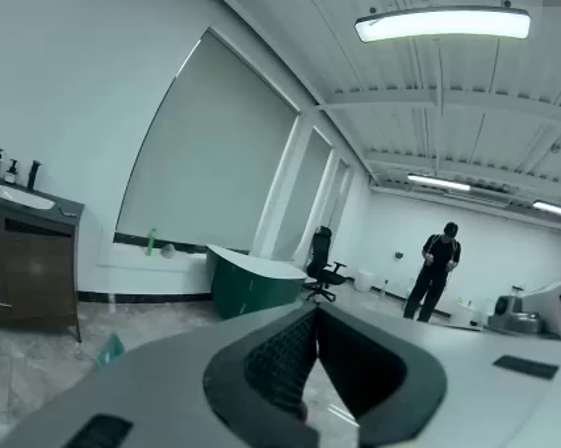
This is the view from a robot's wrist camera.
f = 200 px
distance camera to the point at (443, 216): 3.61 meters
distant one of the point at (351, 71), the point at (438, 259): the point at (438, 259)
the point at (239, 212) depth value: 2.39 meters
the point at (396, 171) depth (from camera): 3.92 meters
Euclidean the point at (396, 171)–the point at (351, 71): 2.85 meters
